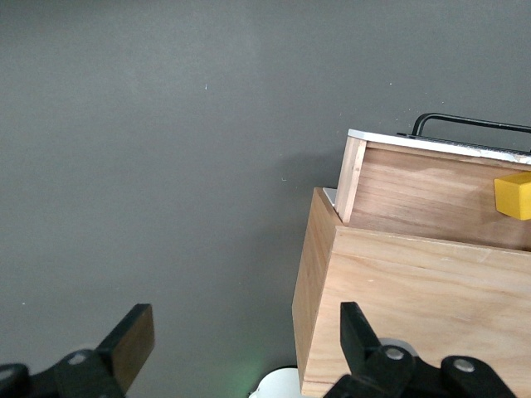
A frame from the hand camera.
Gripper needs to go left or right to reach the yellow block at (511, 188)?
Right
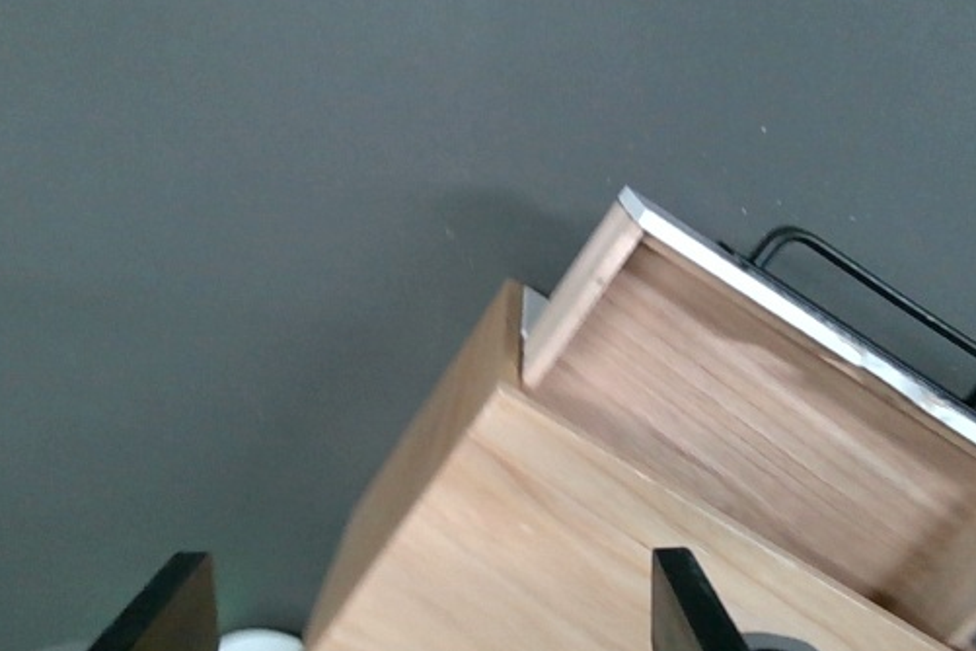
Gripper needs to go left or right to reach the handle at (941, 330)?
Right
